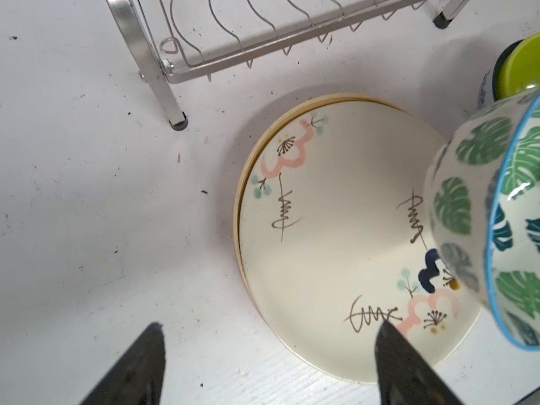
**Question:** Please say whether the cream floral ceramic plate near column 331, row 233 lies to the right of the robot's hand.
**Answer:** Yes.

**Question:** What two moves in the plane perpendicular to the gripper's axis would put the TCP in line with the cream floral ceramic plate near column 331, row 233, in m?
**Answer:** Move 0.053 m right and 0.076 m down.

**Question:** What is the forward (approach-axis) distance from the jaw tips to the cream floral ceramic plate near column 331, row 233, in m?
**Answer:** 0.139 m along the approach axis.

